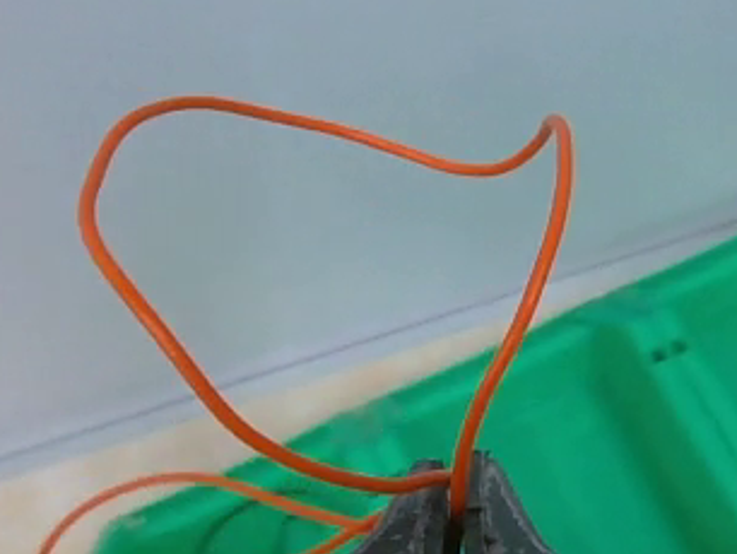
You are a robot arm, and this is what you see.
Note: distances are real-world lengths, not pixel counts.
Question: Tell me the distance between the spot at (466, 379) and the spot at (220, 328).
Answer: 11.8 cm

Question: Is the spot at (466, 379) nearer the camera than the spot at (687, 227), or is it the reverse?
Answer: The spot at (466, 379)

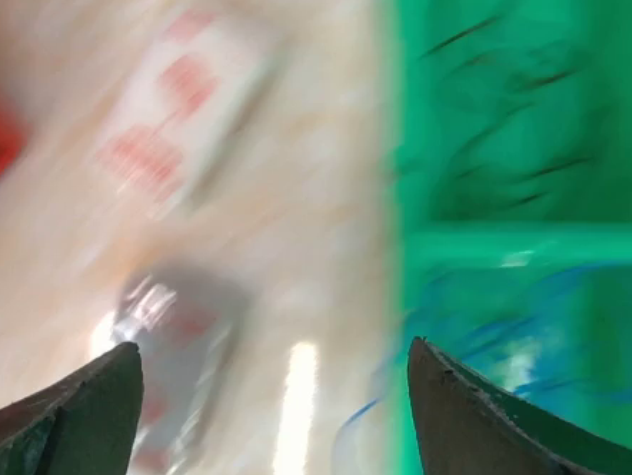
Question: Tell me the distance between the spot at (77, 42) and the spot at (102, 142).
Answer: 9.0 cm

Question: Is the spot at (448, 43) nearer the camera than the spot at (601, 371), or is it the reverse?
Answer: The spot at (601, 371)

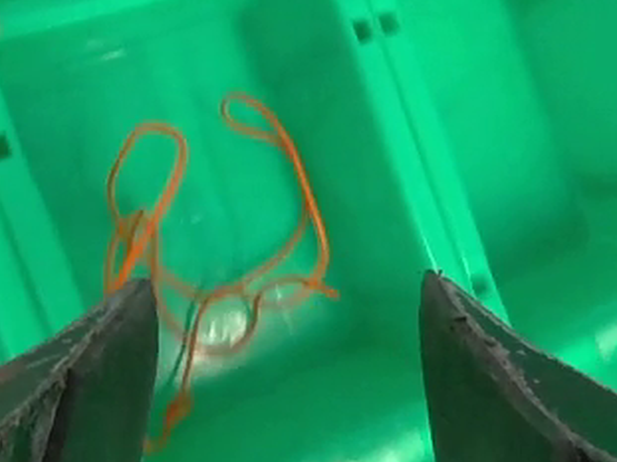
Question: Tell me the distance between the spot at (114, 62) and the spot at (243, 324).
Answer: 11.0 cm

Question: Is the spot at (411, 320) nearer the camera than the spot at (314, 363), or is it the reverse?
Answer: The spot at (411, 320)

